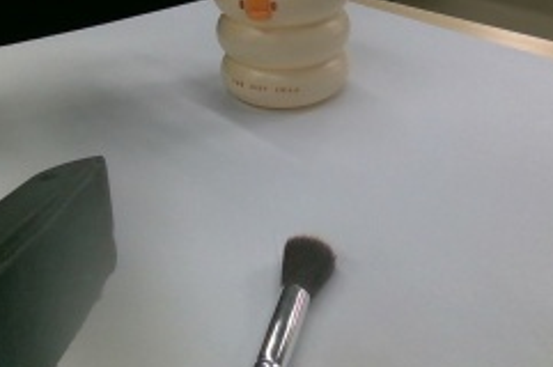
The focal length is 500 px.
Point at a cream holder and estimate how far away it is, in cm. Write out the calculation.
Location: (283, 21)
Edge pixels: (216, 29), (347, 29)
Size in the image = 347 - 216 = 131 px
Physical size ≈ 9.7 cm
Distance = focal length × physical size / size in the image = 500 × 9.7 / 131 = 37.0 cm
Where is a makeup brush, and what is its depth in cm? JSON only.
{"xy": [308, 255], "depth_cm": 22.7}
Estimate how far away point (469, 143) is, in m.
0.331
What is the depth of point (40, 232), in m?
0.066
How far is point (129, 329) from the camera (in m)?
0.214
